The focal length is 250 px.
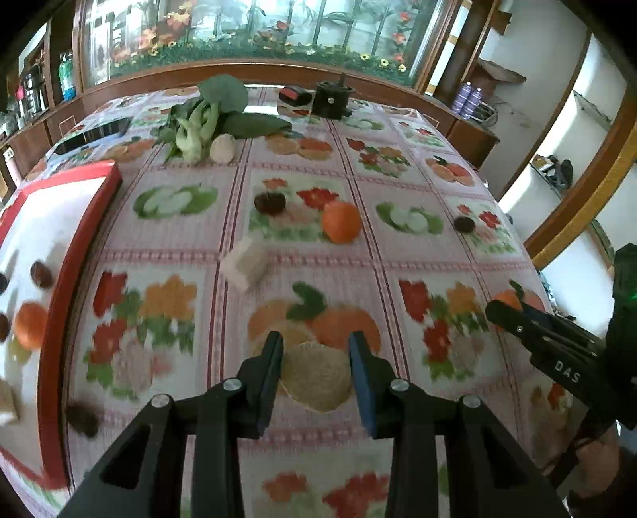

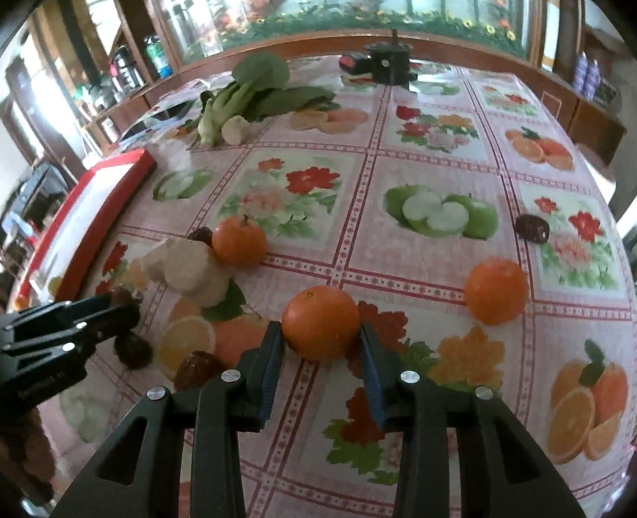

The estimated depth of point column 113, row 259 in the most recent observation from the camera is 19 cm.
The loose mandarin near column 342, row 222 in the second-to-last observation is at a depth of 19 cm.
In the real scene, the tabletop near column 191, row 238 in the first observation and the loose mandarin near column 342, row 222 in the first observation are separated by 12 cm, point to point.
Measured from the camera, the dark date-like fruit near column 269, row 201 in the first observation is 20 cm away.
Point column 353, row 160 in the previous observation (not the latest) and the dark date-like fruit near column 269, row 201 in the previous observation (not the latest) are 15 cm apart.
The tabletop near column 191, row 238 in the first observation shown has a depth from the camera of 17 cm.
